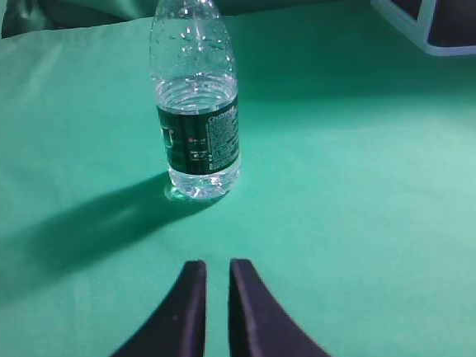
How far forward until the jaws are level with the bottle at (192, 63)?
Along where the gripper points, the separation between its tips and the bottle at (192, 63) is 17.5 centimeters.

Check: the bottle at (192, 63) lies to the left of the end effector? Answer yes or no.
yes

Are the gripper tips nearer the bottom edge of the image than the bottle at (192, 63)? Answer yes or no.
Yes.

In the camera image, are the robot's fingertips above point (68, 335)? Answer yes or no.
Yes.

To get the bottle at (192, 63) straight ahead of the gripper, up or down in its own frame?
In the gripper frame, the vertical direction toward the bottle at (192, 63) is up.

